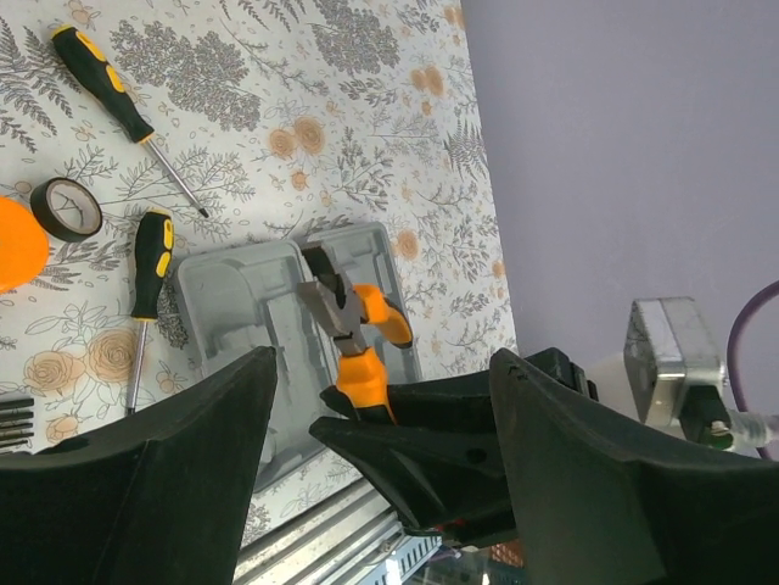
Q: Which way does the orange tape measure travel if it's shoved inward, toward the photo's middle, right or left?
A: right
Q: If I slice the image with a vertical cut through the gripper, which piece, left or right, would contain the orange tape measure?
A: left
